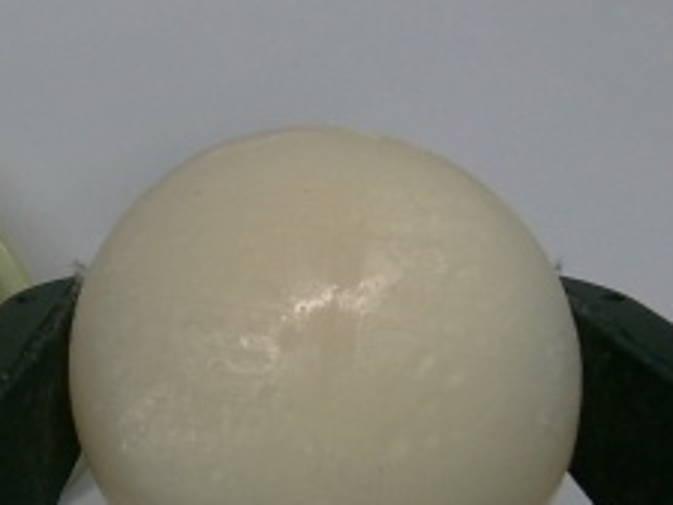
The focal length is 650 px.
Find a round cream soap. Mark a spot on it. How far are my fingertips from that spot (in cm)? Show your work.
Where the fingertips would meet: pixel (299, 323), depth: about 11.4 cm
Round cream soap: pixel (325, 350), depth: about 7.0 cm
Ahead = object depth - fingertip depth = 7.0 - 11.4 = -4.4 cm
Right of the fingertips: about -0.1 cm
Down from the fingertips: about 0.0 cm
Total distance = sqrt(ahead^2 + right^2 + down^2) = sqrt((-4.4)^2 + (-0.1)^2 + 0.0^2) = 4.4 cm
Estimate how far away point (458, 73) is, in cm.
24.8
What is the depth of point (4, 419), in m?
0.069
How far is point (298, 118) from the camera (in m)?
0.234
